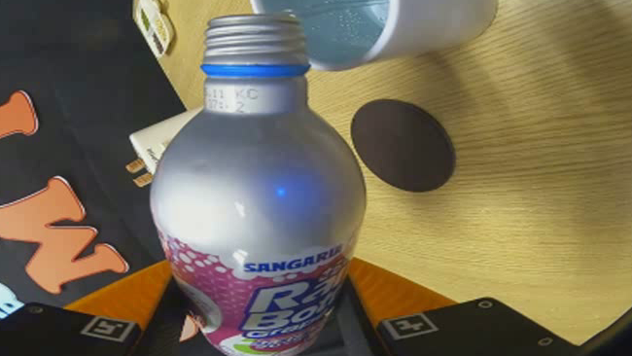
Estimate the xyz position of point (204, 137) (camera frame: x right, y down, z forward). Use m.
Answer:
(-0.028, -0.012, 0.077)

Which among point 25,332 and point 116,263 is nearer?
point 25,332

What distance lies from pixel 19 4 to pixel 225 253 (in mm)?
779

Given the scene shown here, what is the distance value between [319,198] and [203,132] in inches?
1.41

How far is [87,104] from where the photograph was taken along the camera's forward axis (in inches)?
19.24

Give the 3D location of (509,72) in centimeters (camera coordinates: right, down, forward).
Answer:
(9.9, -5.4, 12.9)

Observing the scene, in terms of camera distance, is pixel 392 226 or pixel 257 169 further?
pixel 392 226

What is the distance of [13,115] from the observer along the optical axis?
396mm

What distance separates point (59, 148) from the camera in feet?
1.529

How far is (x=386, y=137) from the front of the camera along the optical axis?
0.706 feet

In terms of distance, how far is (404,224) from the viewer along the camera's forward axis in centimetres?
25.7

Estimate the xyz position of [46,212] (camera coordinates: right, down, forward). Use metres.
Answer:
(-0.519, 0.096, 0.459)

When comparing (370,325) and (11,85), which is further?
(11,85)

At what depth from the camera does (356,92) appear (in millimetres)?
212

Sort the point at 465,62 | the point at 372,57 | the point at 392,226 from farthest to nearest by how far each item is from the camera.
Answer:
the point at 392,226
the point at 465,62
the point at 372,57

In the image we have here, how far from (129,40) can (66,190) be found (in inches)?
14.98

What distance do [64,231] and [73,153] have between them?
0.187 meters

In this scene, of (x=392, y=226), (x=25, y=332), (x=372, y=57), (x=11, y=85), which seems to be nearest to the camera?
(x=25, y=332)

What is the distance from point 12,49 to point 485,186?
0.788 metres

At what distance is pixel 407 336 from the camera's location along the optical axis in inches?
2.98

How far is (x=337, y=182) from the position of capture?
8.5cm

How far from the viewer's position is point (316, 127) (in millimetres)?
86

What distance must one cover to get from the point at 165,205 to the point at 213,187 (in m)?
0.018
